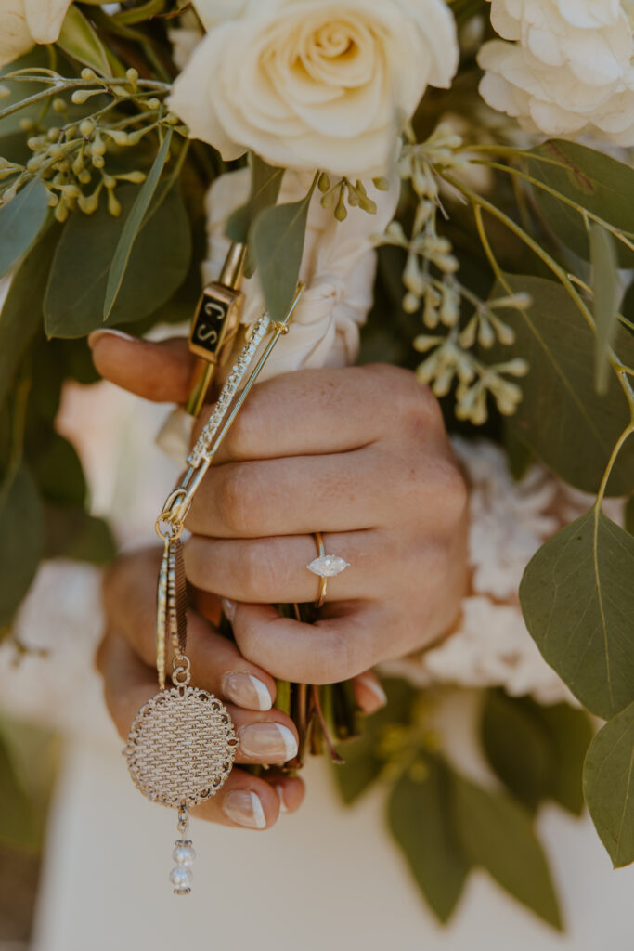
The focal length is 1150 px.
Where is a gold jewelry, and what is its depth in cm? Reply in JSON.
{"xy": [186, 713], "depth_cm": 26.8}
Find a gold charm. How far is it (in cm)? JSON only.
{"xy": [182, 745], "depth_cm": 26.6}
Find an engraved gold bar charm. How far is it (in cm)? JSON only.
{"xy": [215, 325], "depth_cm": 27.6}
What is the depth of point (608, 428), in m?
0.283
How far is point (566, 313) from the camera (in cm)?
27.6
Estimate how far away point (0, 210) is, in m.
0.248
